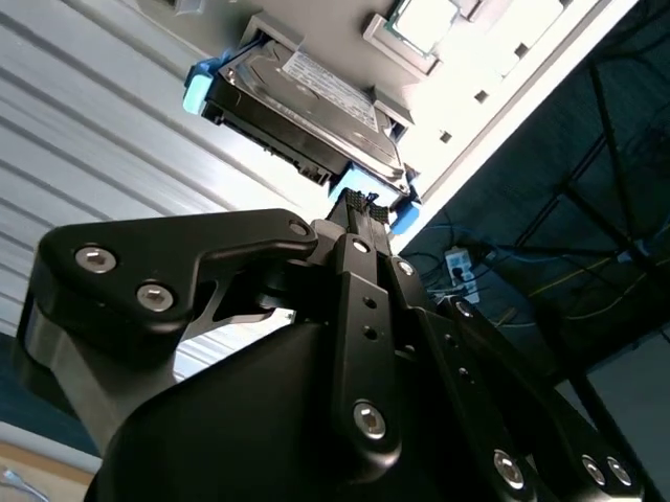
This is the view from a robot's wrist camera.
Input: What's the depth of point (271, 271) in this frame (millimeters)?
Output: 108
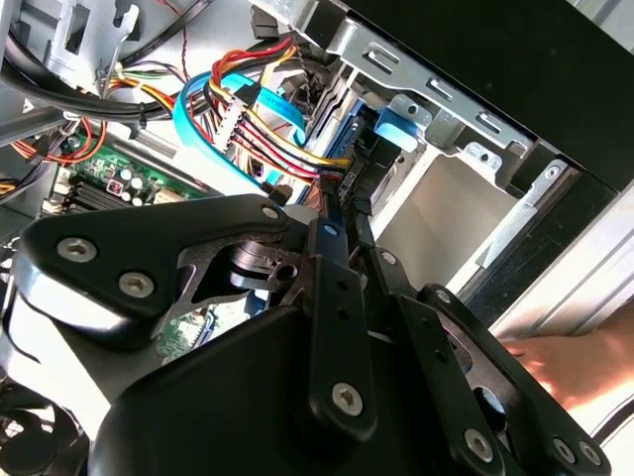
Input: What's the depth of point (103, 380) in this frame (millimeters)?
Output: 63
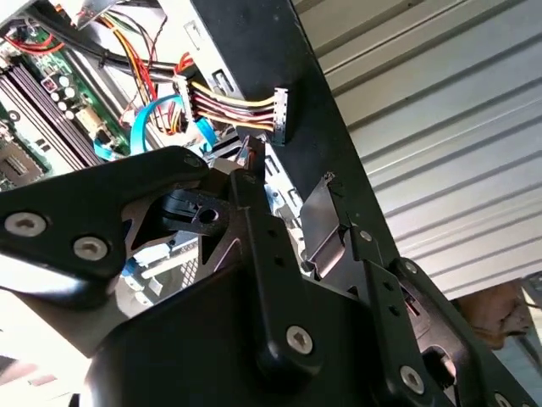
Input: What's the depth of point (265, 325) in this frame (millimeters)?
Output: 64
